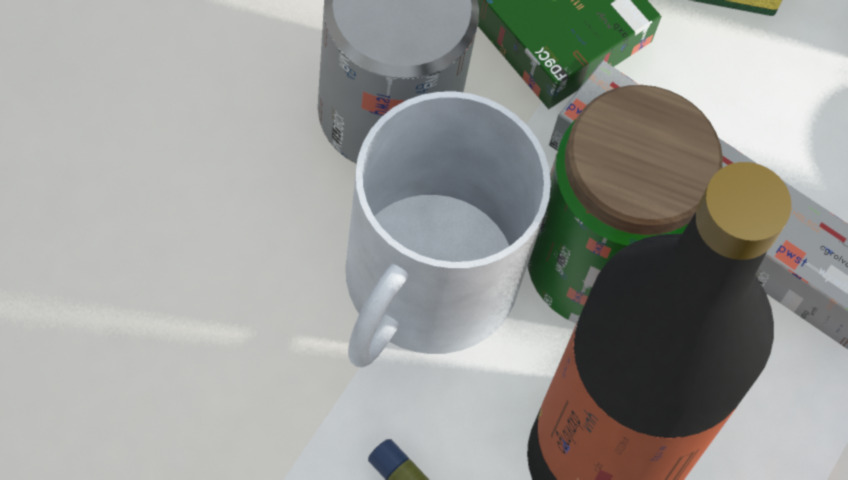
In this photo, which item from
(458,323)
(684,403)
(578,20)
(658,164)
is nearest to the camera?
(684,403)

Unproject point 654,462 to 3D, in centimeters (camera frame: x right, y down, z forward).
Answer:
(9.8, 9.5, 80.8)

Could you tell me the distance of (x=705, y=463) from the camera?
0.932 m

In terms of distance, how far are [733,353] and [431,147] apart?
0.244 m

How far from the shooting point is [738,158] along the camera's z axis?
37.81 inches

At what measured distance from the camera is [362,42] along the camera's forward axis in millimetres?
886

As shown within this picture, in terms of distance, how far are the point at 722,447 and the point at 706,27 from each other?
23.9cm

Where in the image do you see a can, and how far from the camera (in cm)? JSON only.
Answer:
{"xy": [388, 60], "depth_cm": 88.3}

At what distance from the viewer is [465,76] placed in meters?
0.932

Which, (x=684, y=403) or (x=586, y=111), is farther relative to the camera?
(x=586, y=111)

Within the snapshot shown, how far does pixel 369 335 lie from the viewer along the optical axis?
0.859 m

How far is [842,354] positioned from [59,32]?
44.0cm

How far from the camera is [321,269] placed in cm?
95.7

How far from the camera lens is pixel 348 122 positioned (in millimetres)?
942

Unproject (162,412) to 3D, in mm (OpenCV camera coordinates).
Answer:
(-127, 84, 921)

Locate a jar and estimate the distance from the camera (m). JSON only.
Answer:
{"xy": [619, 186], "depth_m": 0.844}

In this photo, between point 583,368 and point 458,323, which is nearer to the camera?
point 583,368

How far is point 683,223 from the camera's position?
848 millimetres

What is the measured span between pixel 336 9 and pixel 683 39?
0.228 meters
